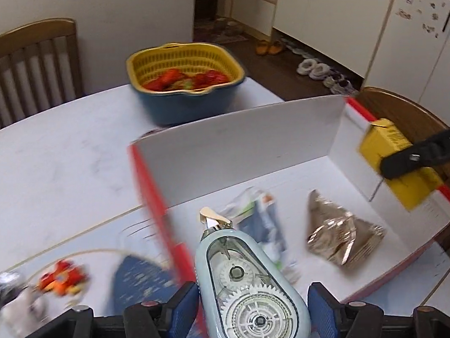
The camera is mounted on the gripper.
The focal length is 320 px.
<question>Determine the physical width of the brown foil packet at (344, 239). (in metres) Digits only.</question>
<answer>0.057</answer>
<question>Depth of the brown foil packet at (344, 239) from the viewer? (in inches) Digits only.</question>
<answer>12.7</answer>
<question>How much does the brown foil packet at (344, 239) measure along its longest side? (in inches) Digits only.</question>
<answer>3.3</answer>
